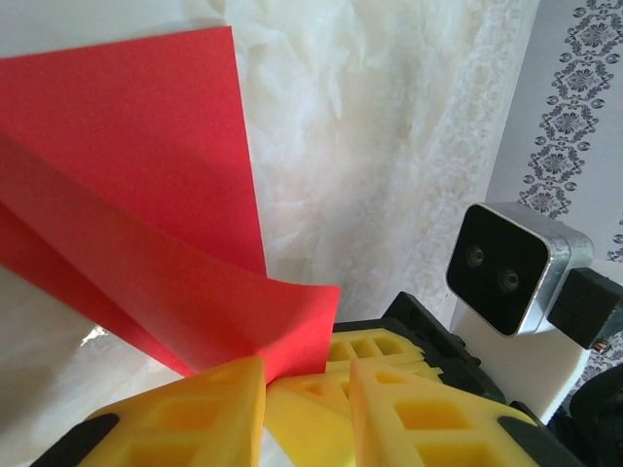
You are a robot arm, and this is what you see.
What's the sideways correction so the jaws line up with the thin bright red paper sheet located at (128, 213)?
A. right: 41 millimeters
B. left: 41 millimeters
B.
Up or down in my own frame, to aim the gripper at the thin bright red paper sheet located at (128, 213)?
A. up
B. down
A.
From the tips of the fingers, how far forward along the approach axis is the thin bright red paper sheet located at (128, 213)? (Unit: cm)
1.0 centimeters
